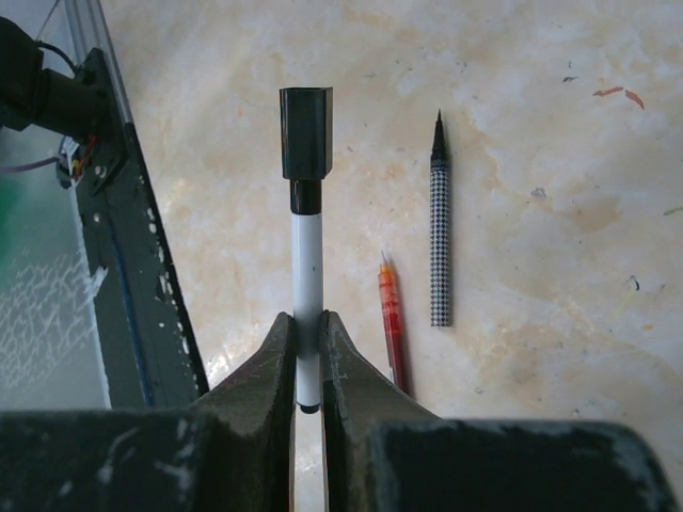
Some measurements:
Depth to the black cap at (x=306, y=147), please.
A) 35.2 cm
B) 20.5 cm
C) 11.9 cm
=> C)
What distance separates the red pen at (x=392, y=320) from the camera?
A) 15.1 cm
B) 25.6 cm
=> B)
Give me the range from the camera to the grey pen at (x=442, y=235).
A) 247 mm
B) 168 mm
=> A)
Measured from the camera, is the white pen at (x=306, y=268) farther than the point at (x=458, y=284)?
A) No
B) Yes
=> A)
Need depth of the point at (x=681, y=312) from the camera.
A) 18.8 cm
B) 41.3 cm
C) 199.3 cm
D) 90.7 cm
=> A)
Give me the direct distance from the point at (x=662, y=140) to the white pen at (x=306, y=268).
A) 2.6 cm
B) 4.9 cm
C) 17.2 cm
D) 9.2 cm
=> C)
